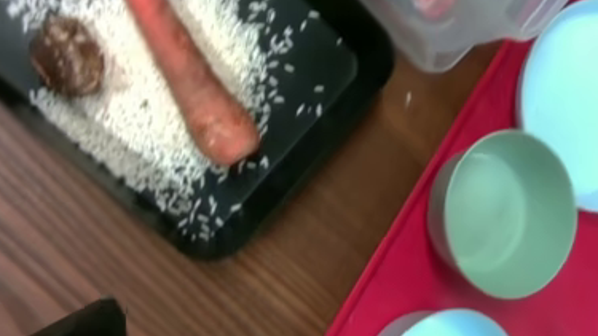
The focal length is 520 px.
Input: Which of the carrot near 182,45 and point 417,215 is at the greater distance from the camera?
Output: point 417,215
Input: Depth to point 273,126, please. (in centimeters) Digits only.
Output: 34.7
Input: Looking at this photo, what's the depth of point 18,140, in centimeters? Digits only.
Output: 30.9
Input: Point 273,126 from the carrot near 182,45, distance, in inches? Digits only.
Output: 3.1
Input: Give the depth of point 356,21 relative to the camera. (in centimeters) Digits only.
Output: 34.0
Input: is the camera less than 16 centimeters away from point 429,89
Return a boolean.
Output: False
